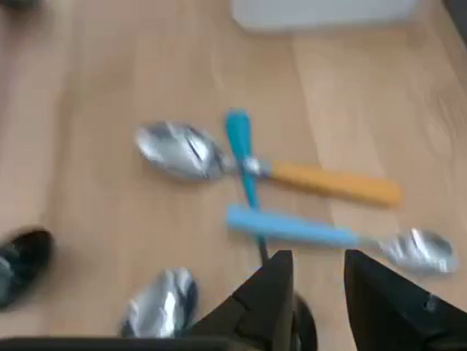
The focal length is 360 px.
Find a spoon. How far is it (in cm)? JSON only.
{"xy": [417, 250], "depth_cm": 23.8}
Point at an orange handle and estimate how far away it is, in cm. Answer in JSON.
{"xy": [361, 188], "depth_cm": 25.9}
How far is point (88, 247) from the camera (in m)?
0.235
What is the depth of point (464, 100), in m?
0.310
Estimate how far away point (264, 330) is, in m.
0.061
